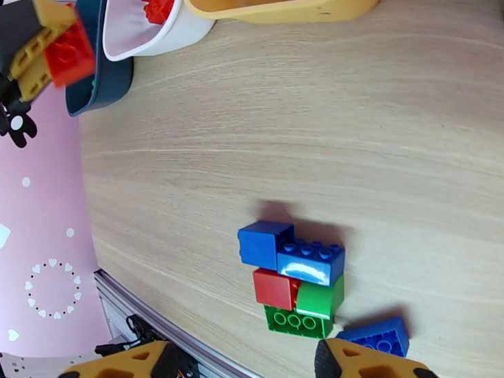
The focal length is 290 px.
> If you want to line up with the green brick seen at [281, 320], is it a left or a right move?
Hmm, right.
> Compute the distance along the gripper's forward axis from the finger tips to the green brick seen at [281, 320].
13 centimeters in the pointing direction.
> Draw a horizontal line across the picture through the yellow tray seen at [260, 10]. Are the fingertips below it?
Yes.
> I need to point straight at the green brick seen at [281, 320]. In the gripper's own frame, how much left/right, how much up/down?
You'd move 3 centimeters right and 13 centimeters down.
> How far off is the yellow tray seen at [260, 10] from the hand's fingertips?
My estimate: 18 centimeters.
